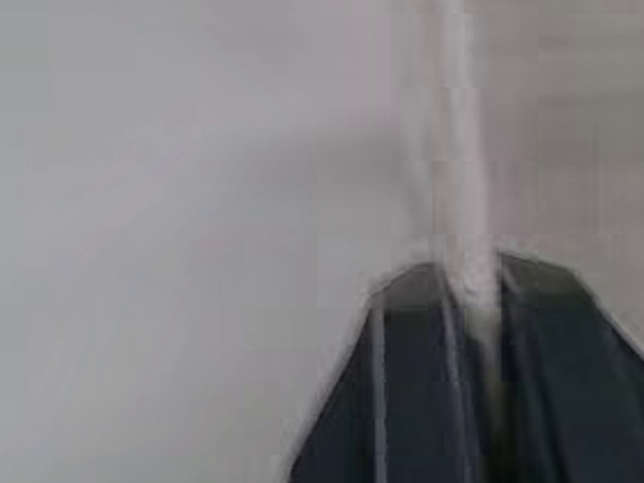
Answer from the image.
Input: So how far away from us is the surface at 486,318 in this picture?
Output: It's roughly 77 millimeters from the lens.
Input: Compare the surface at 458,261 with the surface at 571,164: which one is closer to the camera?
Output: Should be the surface at 458,261.
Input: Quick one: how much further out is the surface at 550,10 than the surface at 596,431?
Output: The gap is 139 millimeters.
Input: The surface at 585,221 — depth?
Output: 198 millimeters or so.
